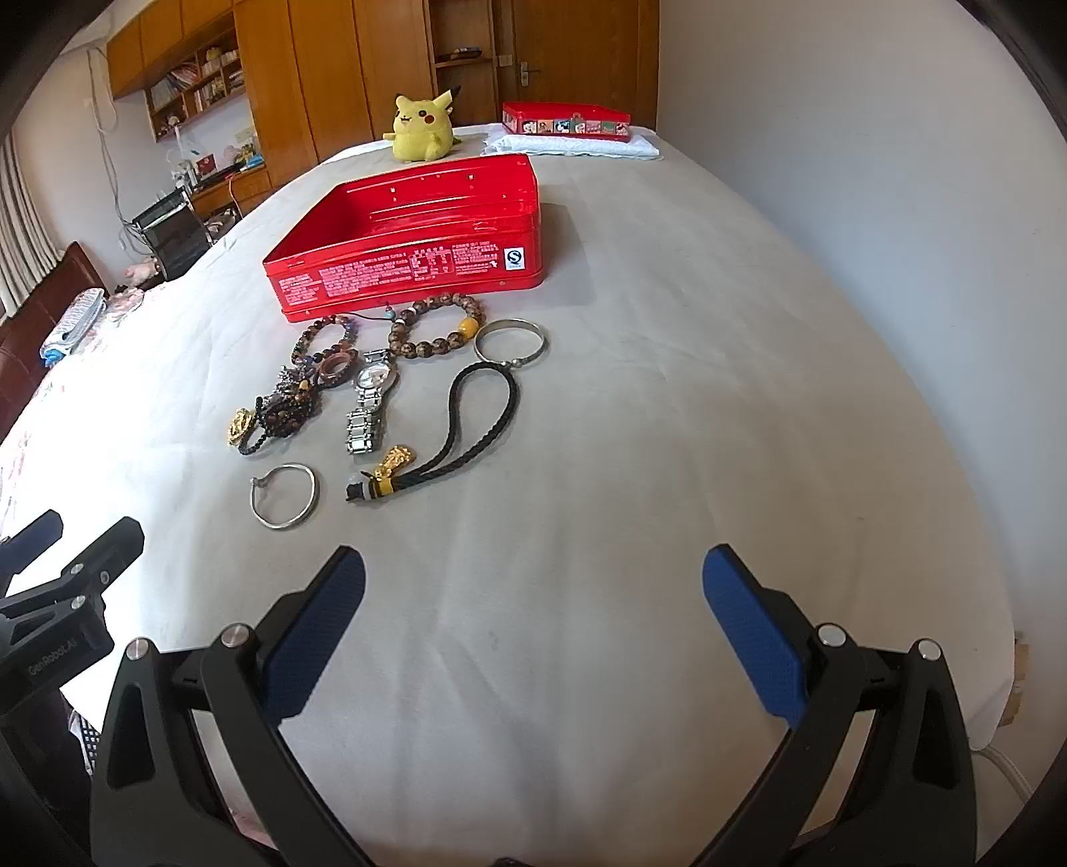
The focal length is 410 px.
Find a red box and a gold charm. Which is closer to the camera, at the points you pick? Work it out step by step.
Red box: at (405, 236), depth ≈ 27.9 cm
Gold charm: at (398, 455), depth ≈ 22.2 cm
Compare the depths: 22.2 < 27.9
Answer: gold charm
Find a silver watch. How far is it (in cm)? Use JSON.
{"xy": [375, 377], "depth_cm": 25.8}
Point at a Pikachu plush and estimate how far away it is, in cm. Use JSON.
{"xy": [420, 133], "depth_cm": 61.4}
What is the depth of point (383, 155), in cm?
78.2
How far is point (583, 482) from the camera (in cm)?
20.9
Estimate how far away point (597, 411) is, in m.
0.238
